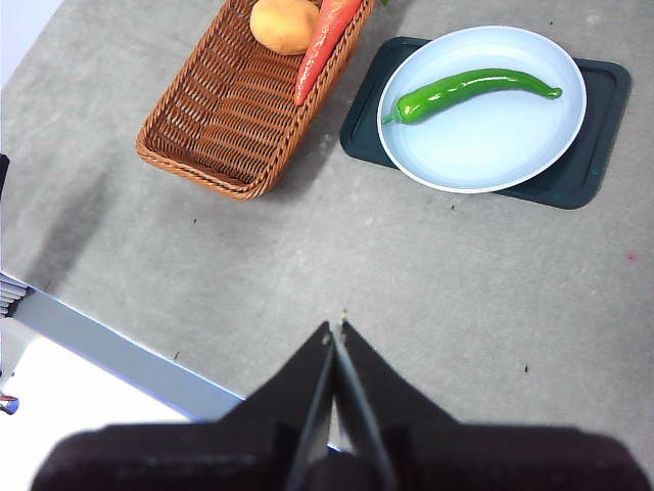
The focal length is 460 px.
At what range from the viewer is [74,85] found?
713 mm

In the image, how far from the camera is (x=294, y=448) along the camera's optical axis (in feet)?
0.233

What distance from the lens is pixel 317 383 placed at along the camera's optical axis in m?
0.093

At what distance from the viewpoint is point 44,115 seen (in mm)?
708

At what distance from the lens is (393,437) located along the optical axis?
2.58 inches

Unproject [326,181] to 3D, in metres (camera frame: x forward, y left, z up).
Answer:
(0.519, 0.010, 0.071)

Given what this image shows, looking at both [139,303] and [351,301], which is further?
[139,303]

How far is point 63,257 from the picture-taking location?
0.595m

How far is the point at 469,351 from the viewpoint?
1.352ft

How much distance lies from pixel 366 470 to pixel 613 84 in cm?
51.1

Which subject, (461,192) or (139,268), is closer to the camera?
(461,192)

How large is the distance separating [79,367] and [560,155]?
555 mm

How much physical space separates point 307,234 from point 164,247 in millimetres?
182

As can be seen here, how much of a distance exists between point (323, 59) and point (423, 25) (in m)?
0.144

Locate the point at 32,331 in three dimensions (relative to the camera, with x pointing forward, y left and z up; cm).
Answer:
(56.7, 37.1, -10.8)

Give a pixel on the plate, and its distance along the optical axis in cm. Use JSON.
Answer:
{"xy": [489, 152], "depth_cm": 46.6}

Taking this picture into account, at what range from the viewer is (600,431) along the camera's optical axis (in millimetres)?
362

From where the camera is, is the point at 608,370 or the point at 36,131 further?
the point at 36,131
